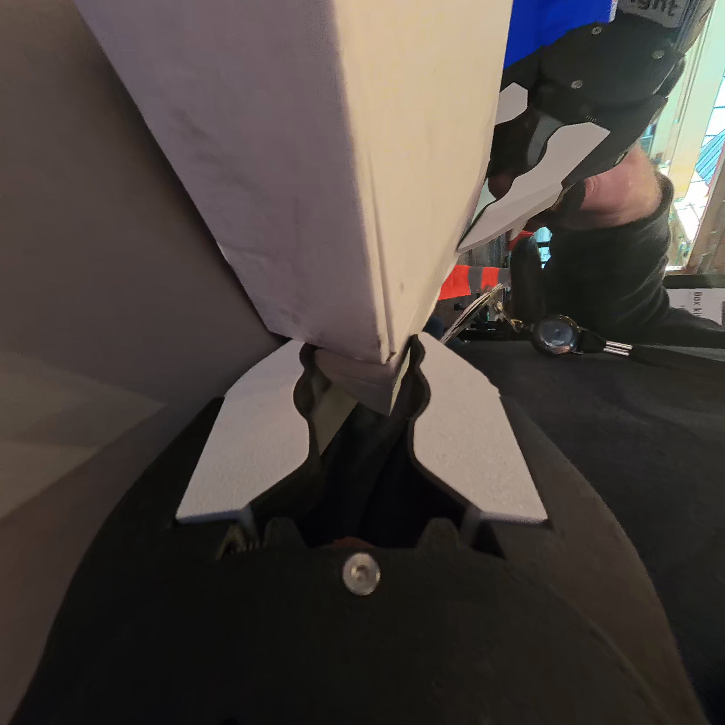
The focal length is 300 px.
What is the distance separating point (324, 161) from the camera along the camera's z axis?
0.060m

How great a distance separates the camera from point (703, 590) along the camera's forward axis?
143mm

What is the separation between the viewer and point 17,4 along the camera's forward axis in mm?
64

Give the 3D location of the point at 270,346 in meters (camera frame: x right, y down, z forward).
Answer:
(-0.039, -0.007, 0.128)

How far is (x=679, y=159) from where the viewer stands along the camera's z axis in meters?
4.261

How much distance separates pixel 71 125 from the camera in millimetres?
73

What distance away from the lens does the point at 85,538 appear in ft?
0.273

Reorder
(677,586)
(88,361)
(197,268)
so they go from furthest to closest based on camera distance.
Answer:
(677,586)
(197,268)
(88,361)

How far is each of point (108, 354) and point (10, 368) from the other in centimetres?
1.8

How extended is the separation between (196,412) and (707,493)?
258 mm

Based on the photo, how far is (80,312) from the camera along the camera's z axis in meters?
0.078

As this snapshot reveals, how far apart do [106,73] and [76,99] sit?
0.011 metres

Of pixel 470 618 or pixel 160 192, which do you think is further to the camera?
pixel 160 192

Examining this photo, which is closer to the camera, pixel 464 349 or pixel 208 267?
pixel 208 267

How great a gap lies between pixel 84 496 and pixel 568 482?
12.2 centimetres

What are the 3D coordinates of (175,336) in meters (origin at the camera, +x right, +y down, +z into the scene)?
(-0.060, -0.008, 0.097)

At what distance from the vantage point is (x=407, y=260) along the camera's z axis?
0.100 meters
